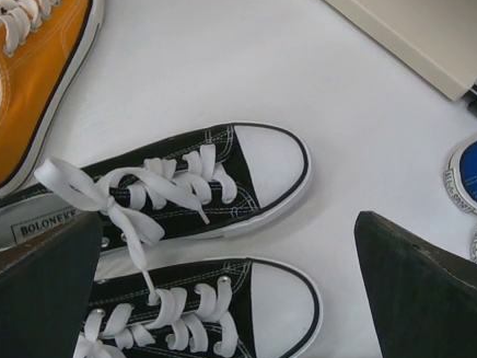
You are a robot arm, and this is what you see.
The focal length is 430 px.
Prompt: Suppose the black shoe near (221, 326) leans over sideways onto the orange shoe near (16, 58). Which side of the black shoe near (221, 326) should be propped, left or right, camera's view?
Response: left

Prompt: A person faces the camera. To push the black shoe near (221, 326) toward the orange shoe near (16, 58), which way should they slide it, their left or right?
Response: right

